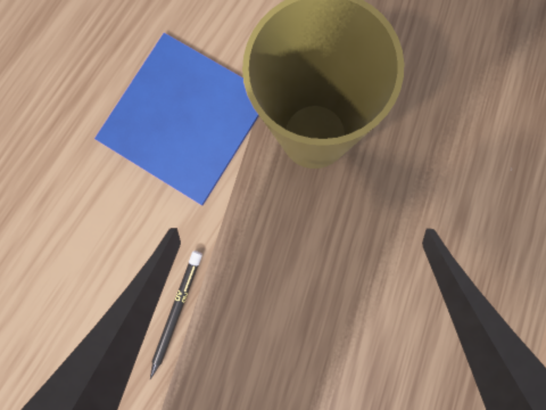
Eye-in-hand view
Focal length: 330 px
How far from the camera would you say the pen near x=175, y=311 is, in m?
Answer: 0.254 m
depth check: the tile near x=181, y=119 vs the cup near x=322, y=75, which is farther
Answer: the tile
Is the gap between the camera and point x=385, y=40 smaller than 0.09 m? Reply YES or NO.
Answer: NO
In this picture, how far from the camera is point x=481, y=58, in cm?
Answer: 25.7 cm
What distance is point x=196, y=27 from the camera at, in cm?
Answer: 28.2 cm
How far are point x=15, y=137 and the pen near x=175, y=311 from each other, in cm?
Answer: 20.0 cm
